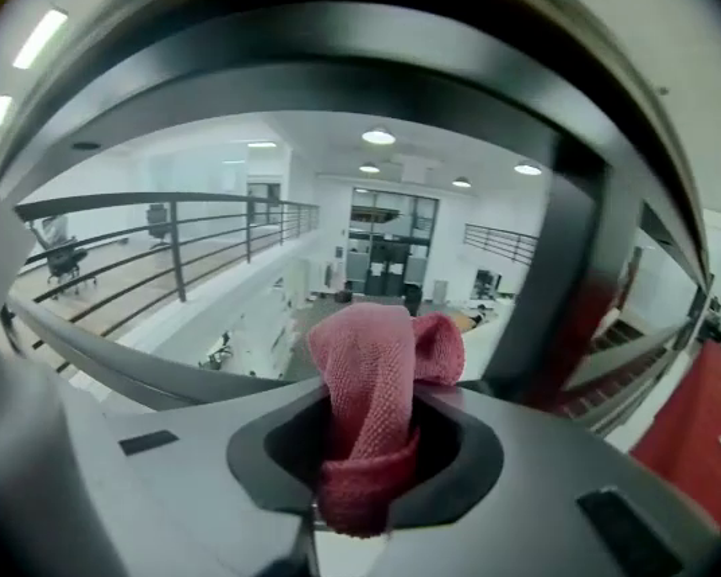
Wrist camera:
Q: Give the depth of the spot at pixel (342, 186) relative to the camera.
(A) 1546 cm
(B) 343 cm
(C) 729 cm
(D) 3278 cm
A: (C) 729 cm
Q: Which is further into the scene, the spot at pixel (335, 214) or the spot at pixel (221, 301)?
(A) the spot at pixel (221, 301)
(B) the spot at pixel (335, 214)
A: (B) the spot at pixel (335, 214)
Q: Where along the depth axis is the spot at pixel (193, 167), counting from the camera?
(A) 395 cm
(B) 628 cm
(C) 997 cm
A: (A) 395 cm
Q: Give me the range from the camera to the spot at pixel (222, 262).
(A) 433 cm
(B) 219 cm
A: (B) 219 cm
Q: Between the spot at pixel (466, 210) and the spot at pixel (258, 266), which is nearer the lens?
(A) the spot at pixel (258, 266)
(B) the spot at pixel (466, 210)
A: (A) the spot at pixel (258, 266)
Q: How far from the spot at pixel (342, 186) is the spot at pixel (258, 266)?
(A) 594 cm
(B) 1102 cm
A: (A) 594 cm
